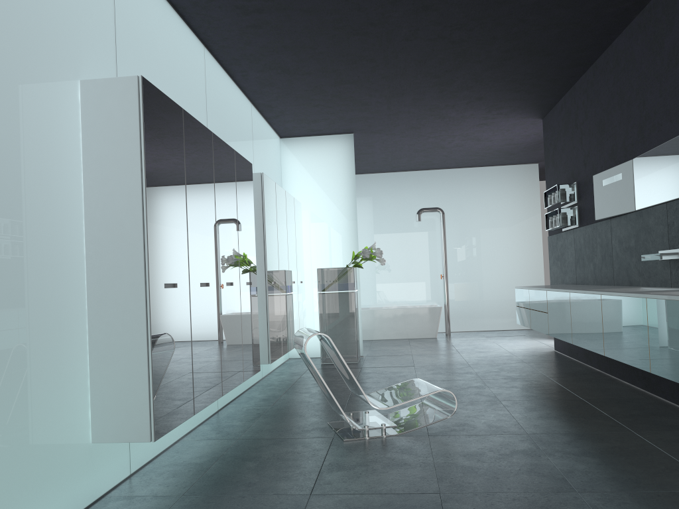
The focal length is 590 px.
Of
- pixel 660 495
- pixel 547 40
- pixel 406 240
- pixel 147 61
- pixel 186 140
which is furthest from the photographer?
pixel 406 240

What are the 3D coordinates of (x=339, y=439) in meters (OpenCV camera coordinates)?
(0.00, 1.39, 4.74)

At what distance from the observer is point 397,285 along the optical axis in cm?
1365

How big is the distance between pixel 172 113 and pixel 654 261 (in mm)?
4613

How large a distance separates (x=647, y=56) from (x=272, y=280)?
4.58 meters

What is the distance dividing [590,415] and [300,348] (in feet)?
8.57

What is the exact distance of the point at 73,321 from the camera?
11.2 feet

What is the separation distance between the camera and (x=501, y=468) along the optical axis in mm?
3852

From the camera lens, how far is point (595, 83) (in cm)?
713

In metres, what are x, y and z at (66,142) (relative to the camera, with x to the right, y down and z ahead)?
(-1.59, -0.73, 3.43)

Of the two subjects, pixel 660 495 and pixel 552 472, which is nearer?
pixel 660 495

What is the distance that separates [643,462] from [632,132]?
3.67m

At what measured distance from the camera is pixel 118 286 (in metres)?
3.55

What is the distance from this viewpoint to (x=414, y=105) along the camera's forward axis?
853 centimetres

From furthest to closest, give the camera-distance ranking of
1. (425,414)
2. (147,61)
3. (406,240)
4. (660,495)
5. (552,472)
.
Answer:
1. (406,240)
2. (425,414)
3. (147,61)
4. (552,472)
5. (660,495)

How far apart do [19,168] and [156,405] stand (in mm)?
1548

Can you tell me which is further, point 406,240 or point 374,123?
point 406,240

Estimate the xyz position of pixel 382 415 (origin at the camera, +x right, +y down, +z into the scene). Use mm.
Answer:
(374, 1293, 5136)

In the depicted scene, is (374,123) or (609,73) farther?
(374,123)

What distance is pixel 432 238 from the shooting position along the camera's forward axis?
13595 mm

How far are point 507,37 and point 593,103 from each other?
1.70 metres

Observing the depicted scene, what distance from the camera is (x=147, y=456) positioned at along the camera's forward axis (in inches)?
170

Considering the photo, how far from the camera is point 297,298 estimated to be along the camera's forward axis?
8738 mm
